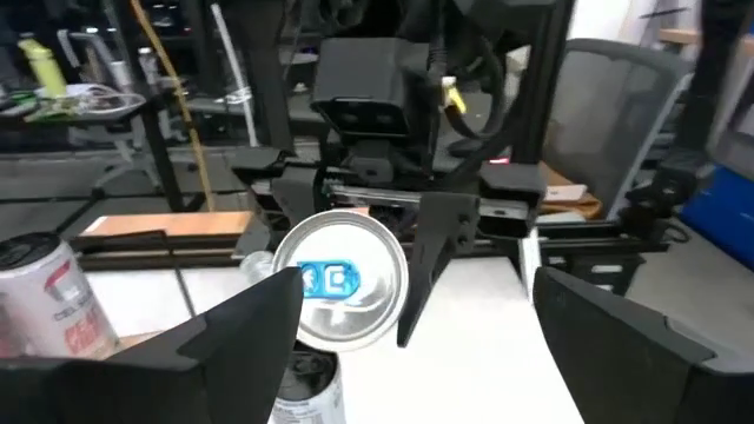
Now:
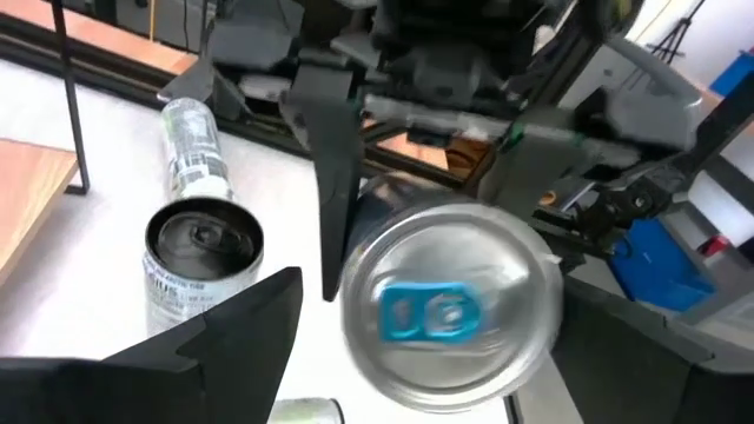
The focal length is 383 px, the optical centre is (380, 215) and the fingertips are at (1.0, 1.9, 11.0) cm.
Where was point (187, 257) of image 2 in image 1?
[292, 385]
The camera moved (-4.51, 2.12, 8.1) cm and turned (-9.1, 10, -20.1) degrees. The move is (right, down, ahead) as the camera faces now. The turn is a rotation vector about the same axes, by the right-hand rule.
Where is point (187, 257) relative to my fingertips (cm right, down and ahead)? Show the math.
Same point in image 1: (292, 385)
Lens distortion: small, but the point shifts too little to triangulate reliably
Estimated depth ≈ 17.6 cm
Right of the camera = (x − centre x) × depth ÷ focal length = (187 − 380) × 17.6 ÷ 383 = -8.9 cm
Down from the camera = (y − centre y) × depth ÷ focal length = (257 − 215) × 17.6 ÷ 383 = 1.9 cm
Offset = (right, down, depth) − fingertips = (-8.9, 1.9, 17.6) − (1.0, 1.9, 11.0) = (-9.9, 0.0, 6.6) cm
Would the fingertips close on that exact spot? no
